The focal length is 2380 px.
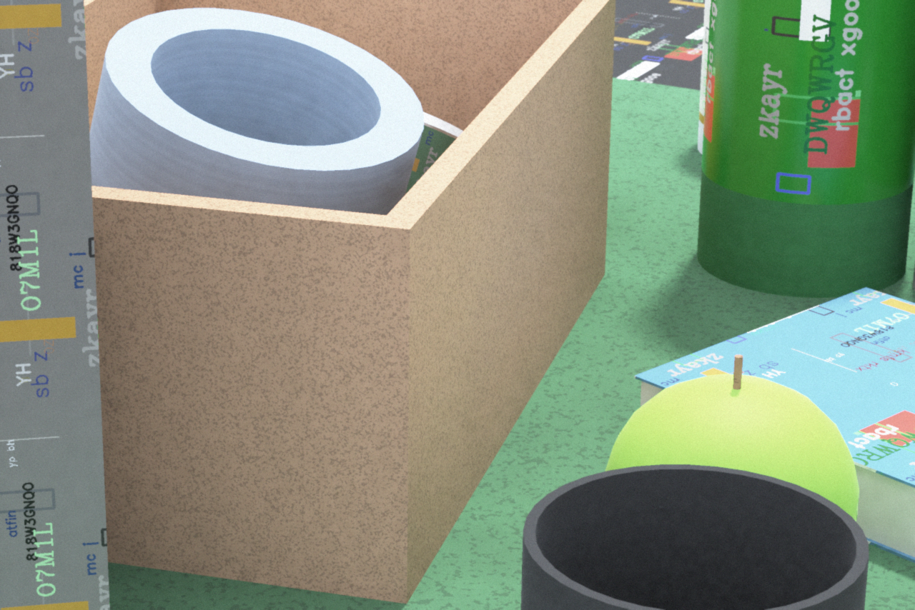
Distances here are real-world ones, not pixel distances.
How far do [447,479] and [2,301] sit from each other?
181 millimetres

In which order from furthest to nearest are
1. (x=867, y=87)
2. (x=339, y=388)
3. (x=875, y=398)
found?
(x=867, y=87), (x=875, y=398), (x=339, y=388)

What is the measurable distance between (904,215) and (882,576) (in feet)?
0.89

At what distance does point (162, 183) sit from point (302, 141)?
92 mm

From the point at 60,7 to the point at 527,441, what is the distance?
0.29m

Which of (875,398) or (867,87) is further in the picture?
(867,87)

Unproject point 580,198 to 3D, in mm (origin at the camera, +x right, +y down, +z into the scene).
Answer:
(47, -41, 921)

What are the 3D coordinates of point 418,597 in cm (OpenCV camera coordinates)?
(-1.2, 8.9, 72.4)

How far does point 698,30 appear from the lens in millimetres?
3847

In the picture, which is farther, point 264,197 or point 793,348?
point 793,348

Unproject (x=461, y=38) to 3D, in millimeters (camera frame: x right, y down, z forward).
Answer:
(2, -108, 961)

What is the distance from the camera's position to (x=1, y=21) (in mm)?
602

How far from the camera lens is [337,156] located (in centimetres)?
74.2

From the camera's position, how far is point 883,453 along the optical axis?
0.76 metres

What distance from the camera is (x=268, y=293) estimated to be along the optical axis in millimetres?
696

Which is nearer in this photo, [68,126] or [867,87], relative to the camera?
[68,126]

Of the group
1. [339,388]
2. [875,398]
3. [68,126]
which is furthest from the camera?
[875,398]

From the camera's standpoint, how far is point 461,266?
2.436 feet

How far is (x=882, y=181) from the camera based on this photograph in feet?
3.15

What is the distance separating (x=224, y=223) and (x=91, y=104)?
0.26 metres

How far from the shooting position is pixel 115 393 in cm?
72.1

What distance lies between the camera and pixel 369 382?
69.7 cm

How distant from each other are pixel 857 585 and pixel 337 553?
199 mm
